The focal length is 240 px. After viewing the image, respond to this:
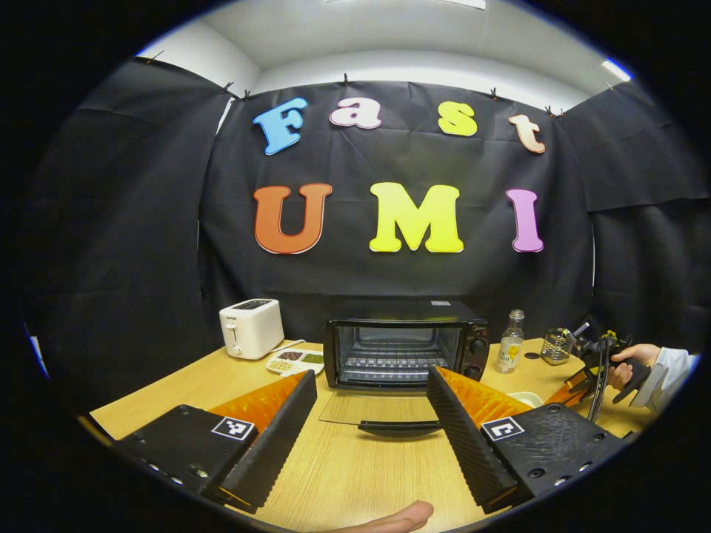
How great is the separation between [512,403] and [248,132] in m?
1.227

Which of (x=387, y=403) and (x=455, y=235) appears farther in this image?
(x=455, y=235)

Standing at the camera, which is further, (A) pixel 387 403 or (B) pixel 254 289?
(B) pixel 254 289

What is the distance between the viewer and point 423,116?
0.800 metres

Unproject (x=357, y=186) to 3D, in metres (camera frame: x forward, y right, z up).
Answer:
(0.843, 0.003, 0.343)

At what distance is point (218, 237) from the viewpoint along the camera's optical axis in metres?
0.830

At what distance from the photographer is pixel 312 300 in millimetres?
850

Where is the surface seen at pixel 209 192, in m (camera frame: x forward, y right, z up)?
(0.808, -0.619, 0.352)

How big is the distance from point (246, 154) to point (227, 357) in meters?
0.896

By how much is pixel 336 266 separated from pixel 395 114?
781mm

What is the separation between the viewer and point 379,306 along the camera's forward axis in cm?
58.3

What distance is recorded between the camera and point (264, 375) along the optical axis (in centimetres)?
51.9

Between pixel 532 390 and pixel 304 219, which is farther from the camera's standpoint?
pixel 304 219

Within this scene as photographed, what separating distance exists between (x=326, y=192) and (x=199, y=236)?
0.563 meters

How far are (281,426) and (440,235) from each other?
2.739 feet

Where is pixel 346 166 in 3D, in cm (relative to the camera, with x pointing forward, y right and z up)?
(84.2, -4.0, 44.1)

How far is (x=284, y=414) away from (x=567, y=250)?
1.144 metres

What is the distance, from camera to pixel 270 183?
0.865 m

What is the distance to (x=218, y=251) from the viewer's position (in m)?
0.836

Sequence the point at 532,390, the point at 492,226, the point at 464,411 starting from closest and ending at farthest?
1. the point at 464,411
2. the point at 532,390
3. the point at 492,226

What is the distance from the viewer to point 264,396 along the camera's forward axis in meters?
0.099

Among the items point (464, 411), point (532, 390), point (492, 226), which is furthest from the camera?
point (492, 226)

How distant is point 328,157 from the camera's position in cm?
84.4
